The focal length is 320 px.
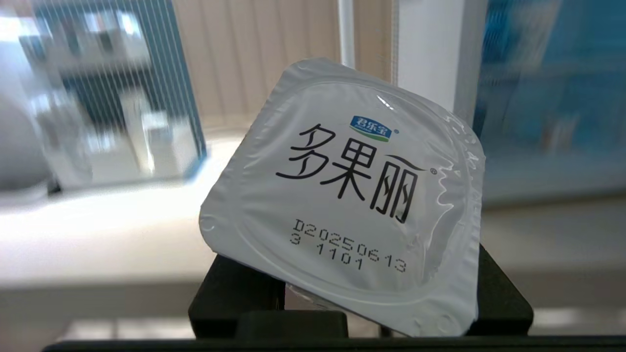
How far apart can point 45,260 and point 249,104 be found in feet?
2.223

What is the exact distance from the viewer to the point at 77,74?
0.666m

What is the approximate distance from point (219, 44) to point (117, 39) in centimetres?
36.1

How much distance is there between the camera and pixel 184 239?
1.709 feet

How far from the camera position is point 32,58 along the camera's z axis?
63.7 cm

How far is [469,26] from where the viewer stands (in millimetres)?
395

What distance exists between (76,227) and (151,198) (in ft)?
0.447

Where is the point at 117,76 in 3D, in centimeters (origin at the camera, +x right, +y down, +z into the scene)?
(-45.5, -23.5, 73.4)

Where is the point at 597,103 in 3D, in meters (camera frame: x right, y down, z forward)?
(0.527, -0.138, 0.585)

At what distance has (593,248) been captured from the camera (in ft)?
1.393

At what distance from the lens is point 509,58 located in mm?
539

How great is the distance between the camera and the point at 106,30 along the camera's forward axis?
0.620 metres

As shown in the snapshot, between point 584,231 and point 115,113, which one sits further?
point 115,113

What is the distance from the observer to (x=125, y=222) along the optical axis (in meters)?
0.588

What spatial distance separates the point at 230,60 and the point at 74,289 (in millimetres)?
733

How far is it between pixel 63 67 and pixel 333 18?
0.668 metres

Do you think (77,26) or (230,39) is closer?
(77,26)

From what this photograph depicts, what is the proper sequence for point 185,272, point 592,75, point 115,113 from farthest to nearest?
point 115,113 → point 592,75 → point 185,272

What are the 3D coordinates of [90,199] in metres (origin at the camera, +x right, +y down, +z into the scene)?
(-0.489, 0.047, 0.694)

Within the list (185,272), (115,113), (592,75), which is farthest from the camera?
(115,113)

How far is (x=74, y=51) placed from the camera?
2.086ft

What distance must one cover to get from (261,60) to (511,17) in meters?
0.668
